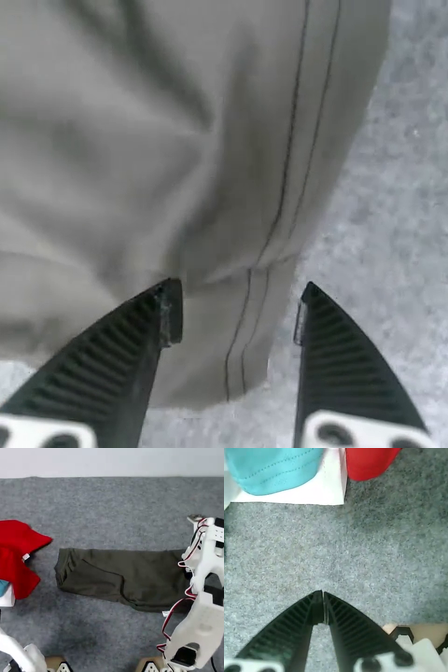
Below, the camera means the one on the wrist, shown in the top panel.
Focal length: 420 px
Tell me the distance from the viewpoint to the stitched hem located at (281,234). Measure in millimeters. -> 136 millimeters
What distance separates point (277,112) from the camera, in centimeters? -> 11.6 centimeters
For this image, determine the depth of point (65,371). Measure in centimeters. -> 8.8 centimeters
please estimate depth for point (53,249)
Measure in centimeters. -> 14.0 centimeters
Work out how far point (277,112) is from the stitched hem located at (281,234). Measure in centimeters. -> 4.0 centimeters
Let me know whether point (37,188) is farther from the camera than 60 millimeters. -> Yes
